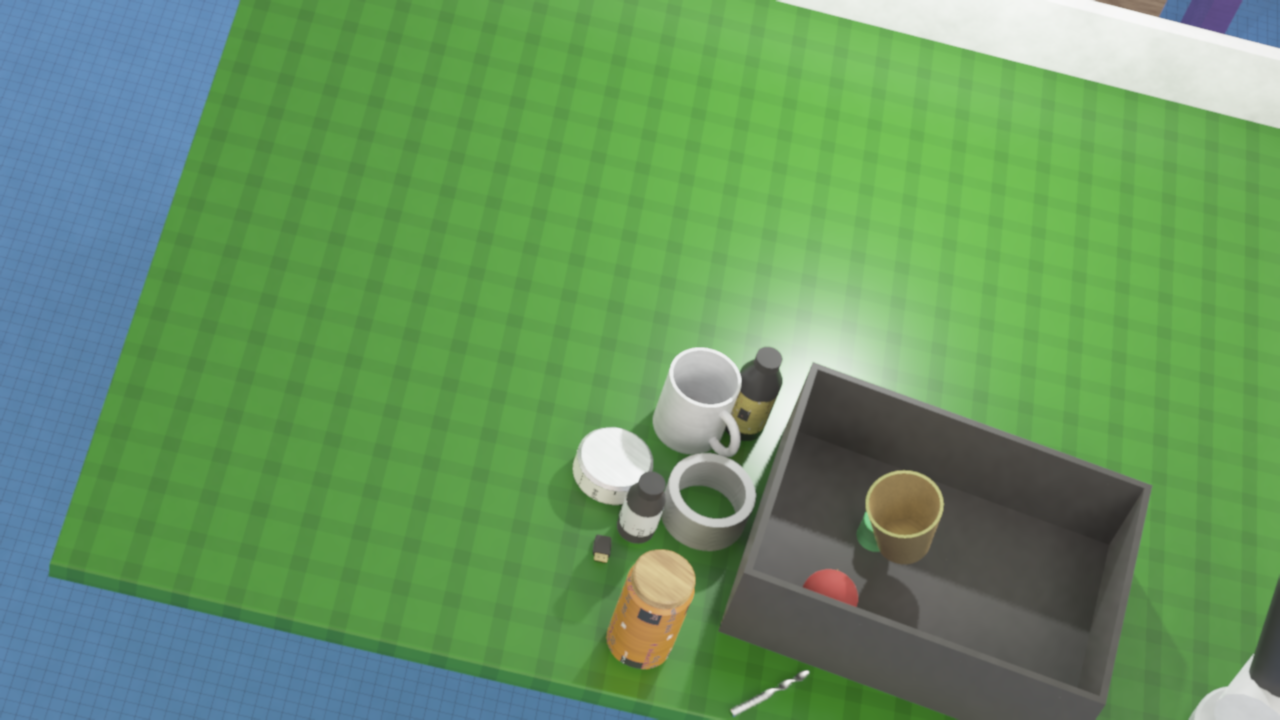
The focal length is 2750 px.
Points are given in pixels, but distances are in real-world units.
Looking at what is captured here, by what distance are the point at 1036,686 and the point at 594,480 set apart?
52.6 cm

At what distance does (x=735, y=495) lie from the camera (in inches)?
120.04

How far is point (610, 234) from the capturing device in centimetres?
325.9

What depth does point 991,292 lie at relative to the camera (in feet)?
10.91

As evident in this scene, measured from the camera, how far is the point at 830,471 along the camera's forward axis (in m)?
3.11

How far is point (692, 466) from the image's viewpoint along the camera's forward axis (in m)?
3.03

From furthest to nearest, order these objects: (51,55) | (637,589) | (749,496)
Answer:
(51,55), (749,496), (637,589)

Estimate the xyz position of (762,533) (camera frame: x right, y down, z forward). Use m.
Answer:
(0.129, 0.183, 2.899)

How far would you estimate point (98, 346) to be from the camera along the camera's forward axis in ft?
12.86

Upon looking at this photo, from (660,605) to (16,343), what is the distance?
1439 millimetres

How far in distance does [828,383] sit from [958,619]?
297 mm

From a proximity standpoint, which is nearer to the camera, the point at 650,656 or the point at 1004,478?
the point at 650,656

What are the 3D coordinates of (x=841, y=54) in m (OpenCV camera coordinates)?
(0.258, -0.390, 3.516)

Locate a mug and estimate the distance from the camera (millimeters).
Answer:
[698,403], 3019 millimeters

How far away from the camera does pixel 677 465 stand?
3019 millimetres

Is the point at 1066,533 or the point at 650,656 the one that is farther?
the point at 1066,533

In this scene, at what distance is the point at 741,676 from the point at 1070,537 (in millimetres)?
449

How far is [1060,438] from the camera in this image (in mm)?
3213

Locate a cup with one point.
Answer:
(904, 515)
